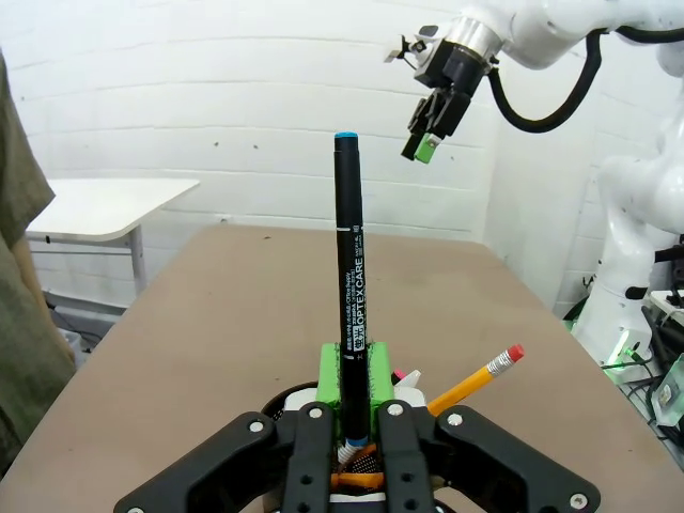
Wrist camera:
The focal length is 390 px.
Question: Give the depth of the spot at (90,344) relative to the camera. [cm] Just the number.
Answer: 149.6

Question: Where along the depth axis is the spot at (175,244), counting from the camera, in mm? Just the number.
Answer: 1763

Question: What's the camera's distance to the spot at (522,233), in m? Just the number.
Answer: 1.660

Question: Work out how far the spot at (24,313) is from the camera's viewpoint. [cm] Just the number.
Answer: 36.9

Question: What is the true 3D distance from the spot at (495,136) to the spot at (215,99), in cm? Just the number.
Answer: 125.0

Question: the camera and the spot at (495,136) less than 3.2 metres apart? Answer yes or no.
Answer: yes

